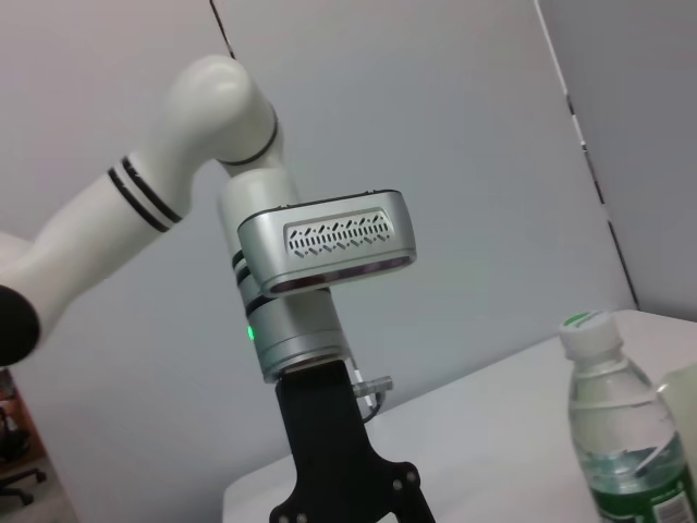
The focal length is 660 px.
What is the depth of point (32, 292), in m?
0.473
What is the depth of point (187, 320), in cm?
85.9
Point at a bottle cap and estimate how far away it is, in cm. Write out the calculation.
Location: (589, 335)
Edges: (562, 344), (615, 325)
Apparent size = √((615 − 562)² + (344 − 325)²) = 56 px
Actual size ≈ 3.1 cm
Distance = focal length × actual size / apparent size = 660 × 3.1 / 56 = 36.5 cm
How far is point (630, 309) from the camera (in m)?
0.947
